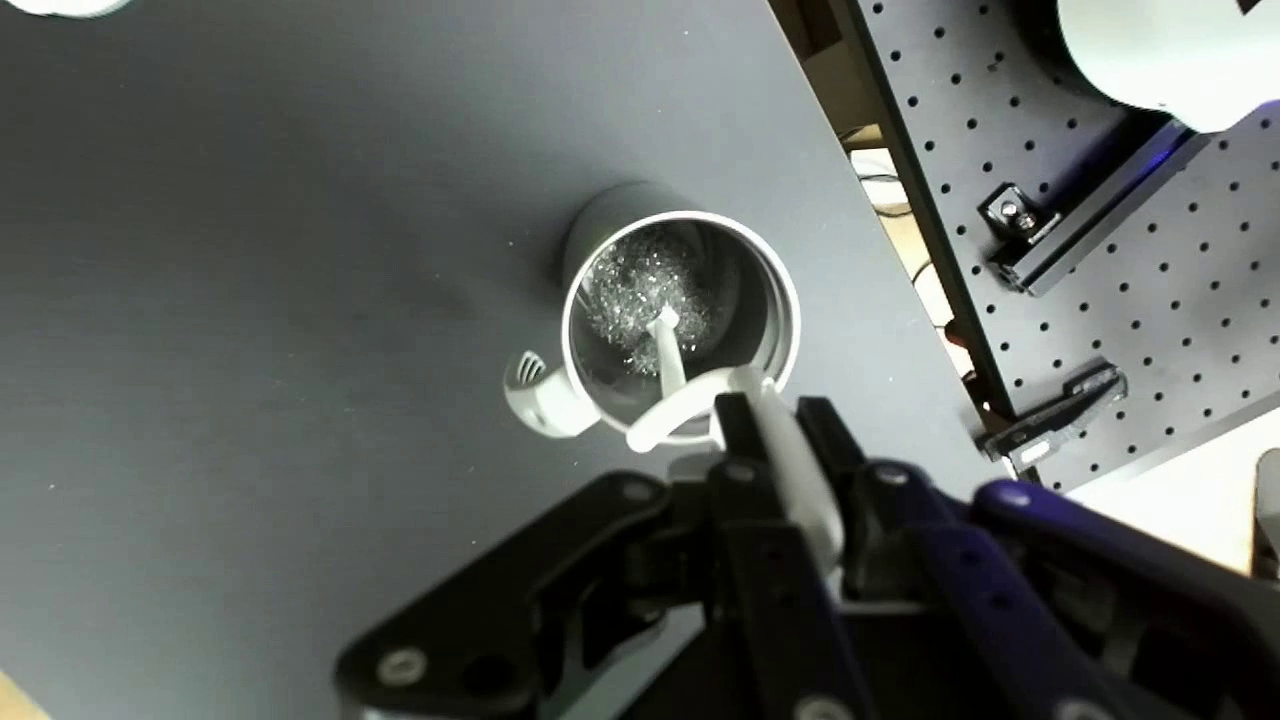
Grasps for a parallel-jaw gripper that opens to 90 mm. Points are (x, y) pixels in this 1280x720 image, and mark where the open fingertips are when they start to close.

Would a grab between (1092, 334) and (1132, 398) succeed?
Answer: No

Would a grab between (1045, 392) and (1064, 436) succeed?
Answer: Yes

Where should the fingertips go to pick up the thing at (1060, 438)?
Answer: [[1025, 385], [1068, 449]]

